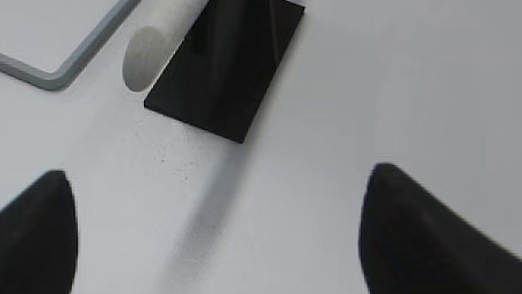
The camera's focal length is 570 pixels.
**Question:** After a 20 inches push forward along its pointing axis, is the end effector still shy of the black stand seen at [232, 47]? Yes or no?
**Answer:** no

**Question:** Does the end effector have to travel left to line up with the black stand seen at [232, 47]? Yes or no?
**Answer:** no

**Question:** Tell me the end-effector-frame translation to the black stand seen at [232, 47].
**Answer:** right: 0.5 inches, down: 2.4 inches, forward: 10.8 inches

